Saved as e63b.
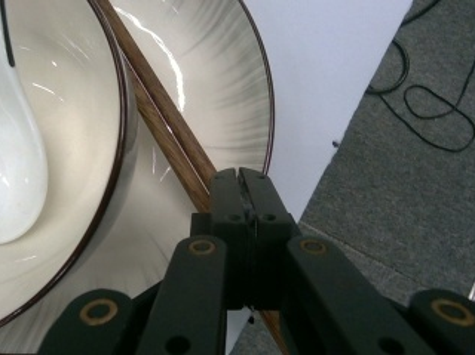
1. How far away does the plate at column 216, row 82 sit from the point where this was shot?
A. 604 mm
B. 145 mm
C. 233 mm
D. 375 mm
B
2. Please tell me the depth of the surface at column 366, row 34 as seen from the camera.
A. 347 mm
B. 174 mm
B
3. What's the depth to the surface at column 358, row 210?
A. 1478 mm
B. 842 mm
B
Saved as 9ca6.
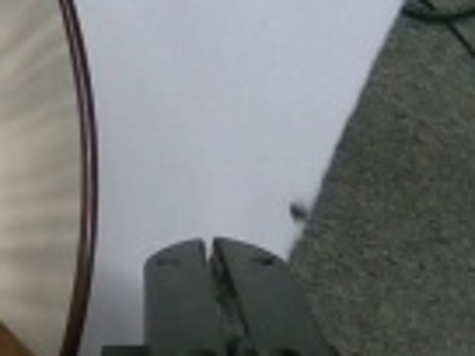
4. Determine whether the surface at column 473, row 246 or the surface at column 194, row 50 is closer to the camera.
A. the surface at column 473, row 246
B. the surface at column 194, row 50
B
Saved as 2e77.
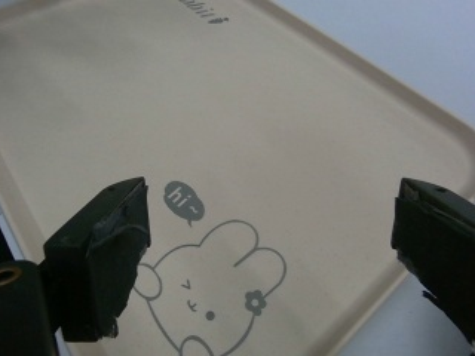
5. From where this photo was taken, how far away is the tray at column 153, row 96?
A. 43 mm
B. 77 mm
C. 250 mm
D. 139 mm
C
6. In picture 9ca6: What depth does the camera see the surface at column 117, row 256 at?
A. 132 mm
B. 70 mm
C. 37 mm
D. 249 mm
A
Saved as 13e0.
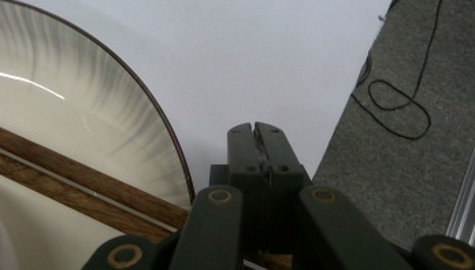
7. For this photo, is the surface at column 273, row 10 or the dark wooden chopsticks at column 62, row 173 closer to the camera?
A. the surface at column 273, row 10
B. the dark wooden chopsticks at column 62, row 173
B
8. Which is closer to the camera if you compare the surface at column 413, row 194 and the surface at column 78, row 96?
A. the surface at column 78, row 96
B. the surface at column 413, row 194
A
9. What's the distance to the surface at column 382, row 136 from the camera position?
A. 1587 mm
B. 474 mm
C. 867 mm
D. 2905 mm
C
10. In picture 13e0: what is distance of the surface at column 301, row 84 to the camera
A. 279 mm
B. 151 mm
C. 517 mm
B
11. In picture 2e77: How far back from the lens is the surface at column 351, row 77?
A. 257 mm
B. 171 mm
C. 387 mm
A
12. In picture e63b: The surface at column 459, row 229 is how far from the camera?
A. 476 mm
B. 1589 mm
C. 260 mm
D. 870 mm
D
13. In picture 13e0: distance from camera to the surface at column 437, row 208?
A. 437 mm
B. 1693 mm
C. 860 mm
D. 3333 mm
C
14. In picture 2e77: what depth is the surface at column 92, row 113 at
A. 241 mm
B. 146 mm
A
